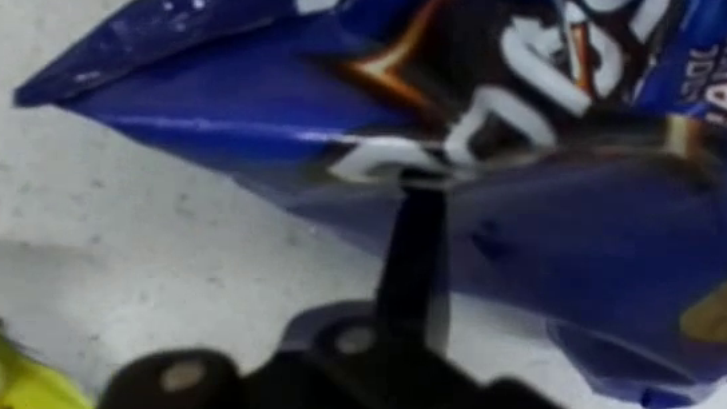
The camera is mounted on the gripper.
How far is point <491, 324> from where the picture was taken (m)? 0.217 m
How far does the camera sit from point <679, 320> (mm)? 143 mm
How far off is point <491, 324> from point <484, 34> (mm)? 107 mm
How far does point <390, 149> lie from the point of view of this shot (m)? 0.129 m
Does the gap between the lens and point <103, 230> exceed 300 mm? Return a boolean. false
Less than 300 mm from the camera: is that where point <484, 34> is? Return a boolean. true
